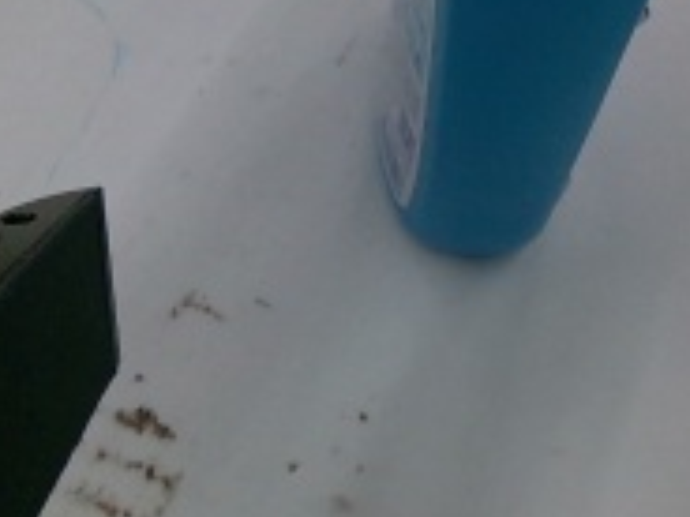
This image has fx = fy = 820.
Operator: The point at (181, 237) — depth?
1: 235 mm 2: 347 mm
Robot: 1
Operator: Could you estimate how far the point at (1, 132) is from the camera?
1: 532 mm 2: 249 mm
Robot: 2
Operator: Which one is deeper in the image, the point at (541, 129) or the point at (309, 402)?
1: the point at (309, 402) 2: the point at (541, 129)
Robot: 1
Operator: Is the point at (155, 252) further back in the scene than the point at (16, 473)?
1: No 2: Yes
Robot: 2
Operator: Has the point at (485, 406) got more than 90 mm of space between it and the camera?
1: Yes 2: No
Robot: 1
